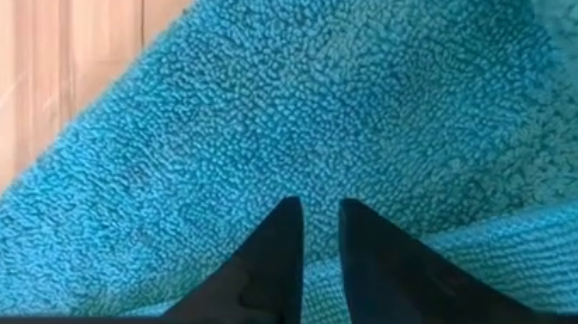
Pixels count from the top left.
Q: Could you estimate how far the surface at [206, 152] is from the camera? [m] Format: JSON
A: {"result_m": 0.135}
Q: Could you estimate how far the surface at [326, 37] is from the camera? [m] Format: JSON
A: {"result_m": 0.121}
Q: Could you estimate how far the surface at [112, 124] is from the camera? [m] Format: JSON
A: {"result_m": 0.142}
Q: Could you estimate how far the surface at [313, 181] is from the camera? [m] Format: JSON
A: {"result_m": 0.127}
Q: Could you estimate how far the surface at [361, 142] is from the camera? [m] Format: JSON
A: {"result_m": 0.122}
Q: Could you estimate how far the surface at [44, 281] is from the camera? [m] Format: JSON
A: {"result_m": 0.157}
